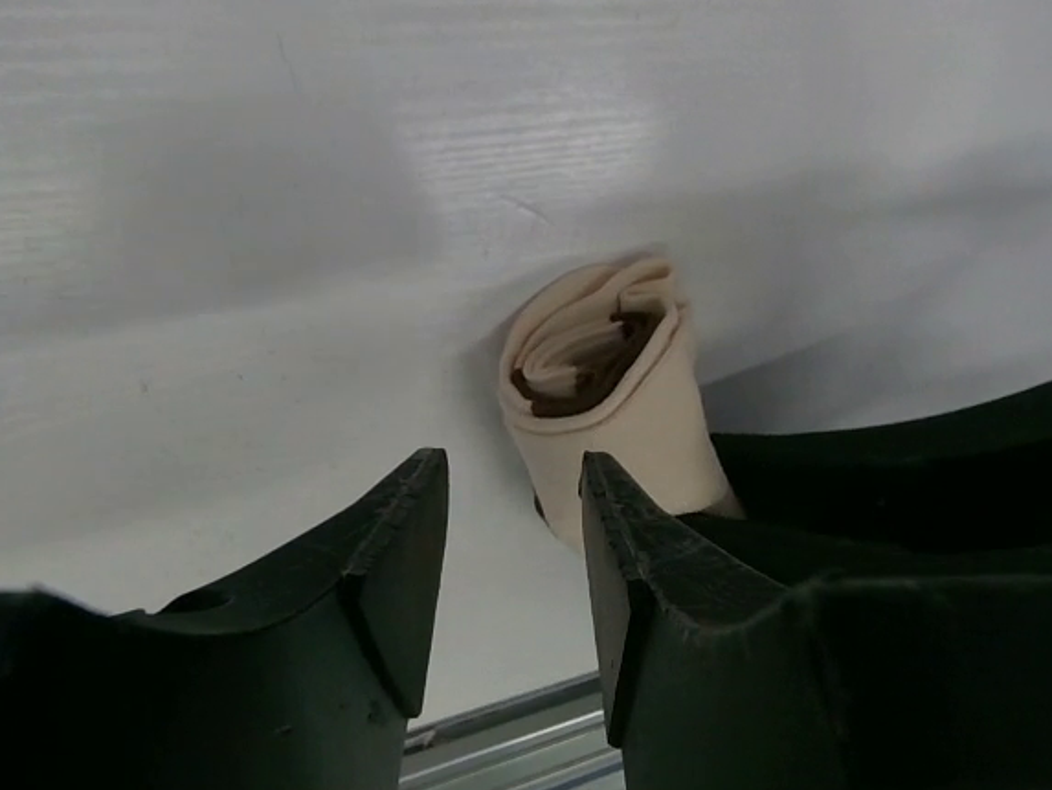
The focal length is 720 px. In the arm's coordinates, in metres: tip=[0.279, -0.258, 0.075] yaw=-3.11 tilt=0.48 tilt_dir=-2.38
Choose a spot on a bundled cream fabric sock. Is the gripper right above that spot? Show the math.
Bundled cream fabric sock: at (599, 353)
Going straight down, the gripper lands at: (438, 328)
Error right in the image ≈ 0.048 m
Error up in the image ≈ -0.017 m
Image right, in the arm's axes = (cos(yaw), sin(yaw)) = (cos(-3.11), sin(-3.11)) = (-1.000, -0.032)
Image up, in the arm's axes = (-sin(yaw), cos(yaw)) = (0.032, -1.000)
Move = error right · image right + error up · image up = 0.048 · (-1.000, -0.032) + (-0.017) · (0.032, -1.000) = (-0.049, 0.015) m
Target = tip + move = (0.279, -0.258) + (-0.049, 0.015) = (0.230, -0.243) m
Length of the move = √((-0.049)² + 0.015²) = 0.051 m
Lined up (within 0.02 m)? 0.051 ≥ 0.02, so no
